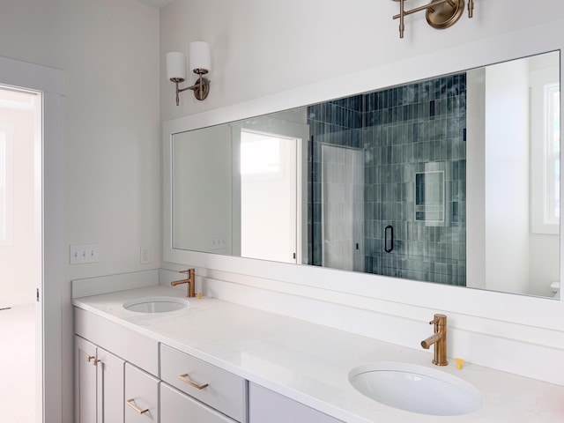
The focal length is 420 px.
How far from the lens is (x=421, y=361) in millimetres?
1374

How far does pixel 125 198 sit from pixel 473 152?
199 cm

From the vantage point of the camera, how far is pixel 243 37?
2.18m

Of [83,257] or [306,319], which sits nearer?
[306,319]

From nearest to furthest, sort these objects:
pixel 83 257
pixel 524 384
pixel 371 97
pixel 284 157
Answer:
pixel 524 384
pixel 371 97
pixel 284 157
pixel 83 257

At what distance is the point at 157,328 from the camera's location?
176 centimetres

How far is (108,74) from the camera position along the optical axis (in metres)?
2.49

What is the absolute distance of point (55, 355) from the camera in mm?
2291

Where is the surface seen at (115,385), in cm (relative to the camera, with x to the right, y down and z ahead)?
(-79, 83, 198)

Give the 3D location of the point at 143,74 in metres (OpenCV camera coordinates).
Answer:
(-0.88, -0.87, 2.65)

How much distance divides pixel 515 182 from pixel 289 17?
1260 millimetres

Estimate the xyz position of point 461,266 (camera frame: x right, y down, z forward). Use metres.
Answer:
(0.60, 0.19, 1.40)

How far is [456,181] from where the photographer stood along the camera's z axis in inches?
55.6

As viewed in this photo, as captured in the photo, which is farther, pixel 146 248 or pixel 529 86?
pixel 146 248

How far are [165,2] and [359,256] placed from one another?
2.07 meters

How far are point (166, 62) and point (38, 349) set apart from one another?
1.77 m

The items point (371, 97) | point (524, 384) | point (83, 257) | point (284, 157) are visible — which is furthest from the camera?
point (83, 257)

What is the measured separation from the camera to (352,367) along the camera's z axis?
4.35ft

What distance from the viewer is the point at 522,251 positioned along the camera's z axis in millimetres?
1268

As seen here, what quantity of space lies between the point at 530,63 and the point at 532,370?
0.92m

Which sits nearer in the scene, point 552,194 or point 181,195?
point 552,194

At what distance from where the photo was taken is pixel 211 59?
2.36 m

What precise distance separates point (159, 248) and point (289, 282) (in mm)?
1155
